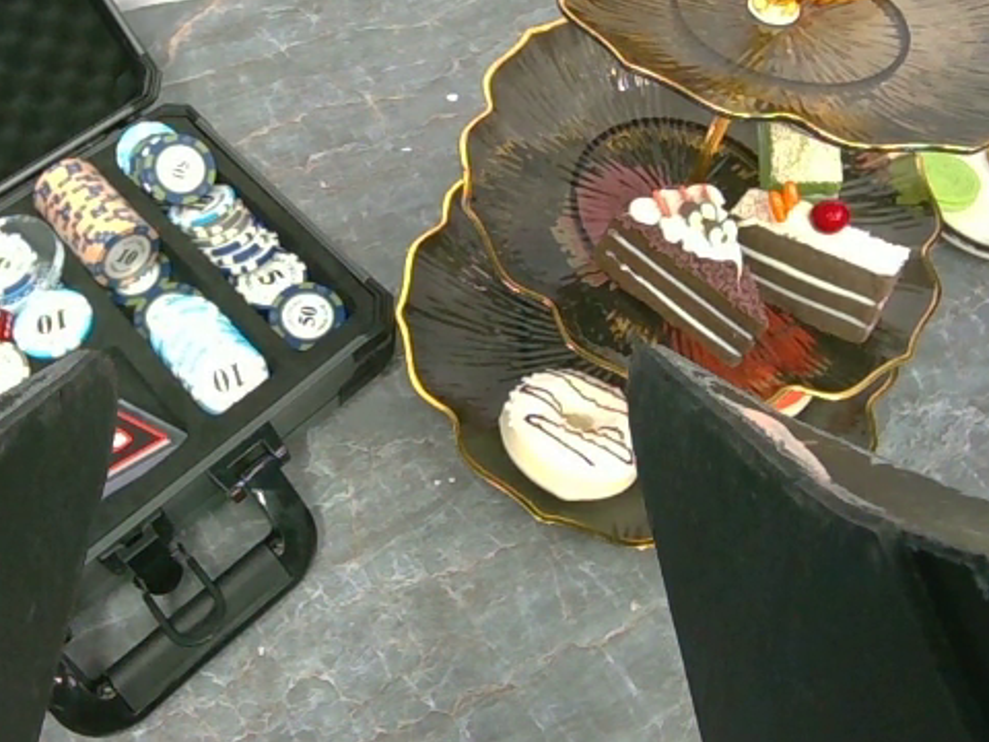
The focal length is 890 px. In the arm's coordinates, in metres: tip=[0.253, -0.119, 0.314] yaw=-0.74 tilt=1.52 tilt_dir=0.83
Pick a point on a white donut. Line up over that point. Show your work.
White donut: at (561, 419)
Spot straight below the gripper: (404, 707)
Offset right in the picture ≈ 0.077 m
Offset up in the picture ≈ 0.113 m
Picture right, in the arm's axes = (cos(yaw), sin(yaw)) = (cos(-0.74), sin(-0.74)) = (0.738, -0.674)
Picture up, in the arm's axes = (-sin(yaw), cos(yaw)) = (0.674, 0.738)
Move = offset right · picture right + offset up · picture up = 0.077 · (0.738, -0.674) + 0.113 · (0.674, 0.738) = (0.133, 0.031) m
Goal = tip + move = (0.253, -0.119) + (0.133, 0.031) = (0.386, -0.088) m
Distance to move = √(0.133² + 0.031²) = 0.137 m
Lined up before moving (within 0.02 m)? 0.137 ≥ 0.02, so no
